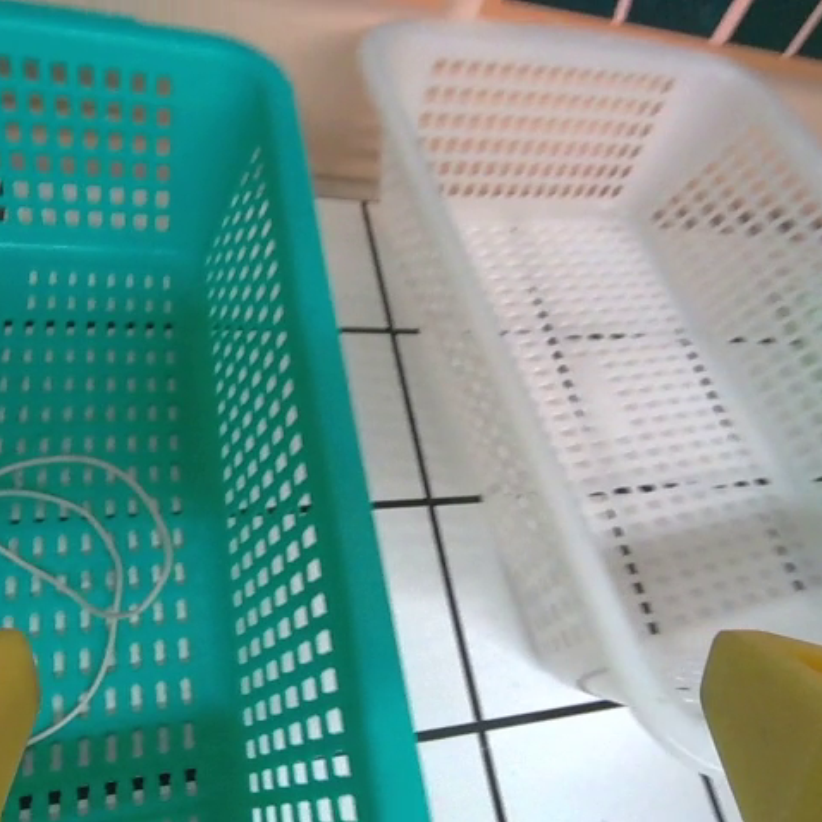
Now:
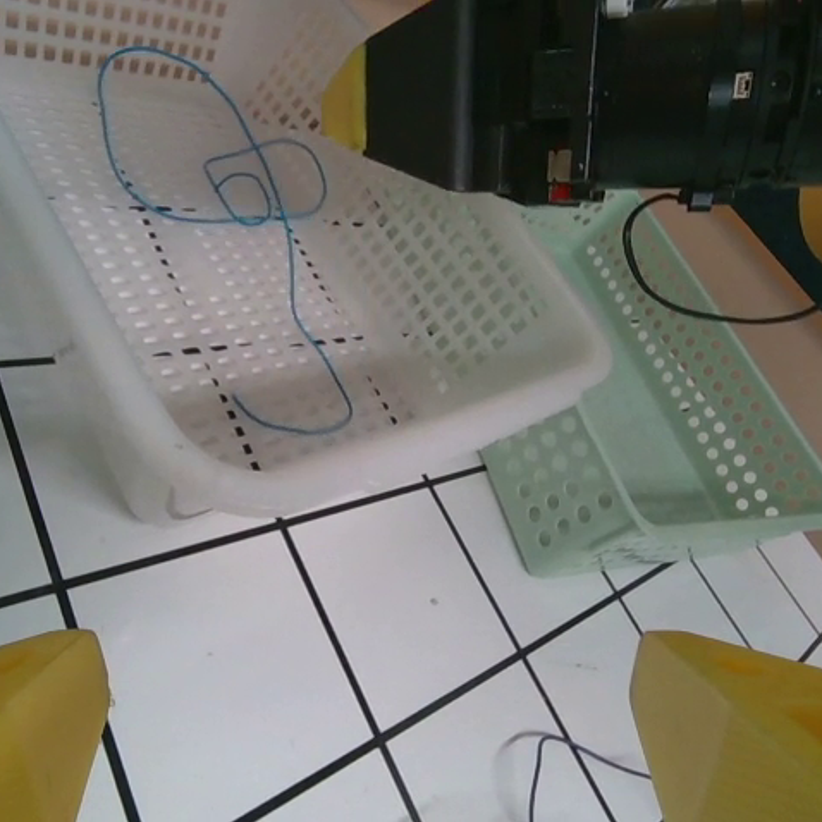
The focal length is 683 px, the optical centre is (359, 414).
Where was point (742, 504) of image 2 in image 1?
out of view
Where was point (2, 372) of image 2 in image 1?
[438, 509]
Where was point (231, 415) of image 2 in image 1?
[631, 569]
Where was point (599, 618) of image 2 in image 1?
out of view
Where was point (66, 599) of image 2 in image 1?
[485, 742]
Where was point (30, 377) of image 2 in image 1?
[459, 515]
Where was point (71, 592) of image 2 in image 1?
[489, 735]
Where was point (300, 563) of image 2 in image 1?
hidden
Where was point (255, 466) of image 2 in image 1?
[652, 624]
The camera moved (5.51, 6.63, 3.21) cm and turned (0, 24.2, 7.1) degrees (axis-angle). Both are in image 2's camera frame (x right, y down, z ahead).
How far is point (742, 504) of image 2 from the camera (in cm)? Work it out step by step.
In image 1: out of view, so can't triangulate
Estimated depth ≈ 51.0 cm
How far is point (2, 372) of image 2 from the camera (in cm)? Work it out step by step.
In image 1: (438, 509)
Lens distortion: small
Corrected for the turn = (438, 509) rotated by (0, -24.2, -7.1) degrees = (155, 520)
Parallax in x = 155 - 2 = 153 px
Pixels from centre = 155 - 359 = -204 px
Depth = (focal length * move right - pixels from centre * move ahead) / parallax = (683 * 5.51 - (-204) * 3.21) / 153 = (3763.33 - (-654.84)) / 153 = 4418.17 / 153 = 28.9 cm
